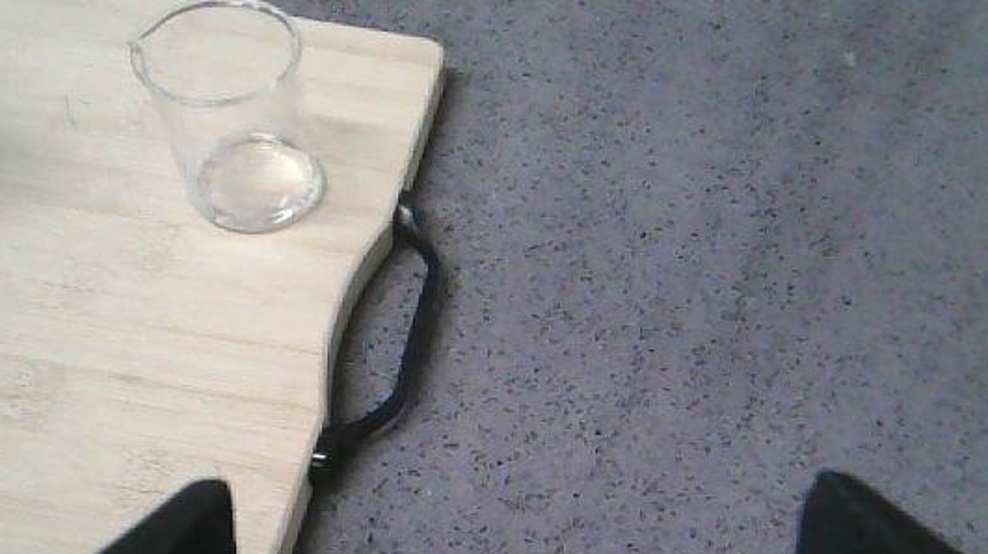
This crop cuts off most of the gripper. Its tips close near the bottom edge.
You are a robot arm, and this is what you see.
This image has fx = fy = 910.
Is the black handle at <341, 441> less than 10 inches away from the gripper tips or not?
yes
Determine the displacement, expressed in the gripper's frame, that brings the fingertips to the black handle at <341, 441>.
left 2.1 inches, down 2.5 inches and forward 5.4 inches
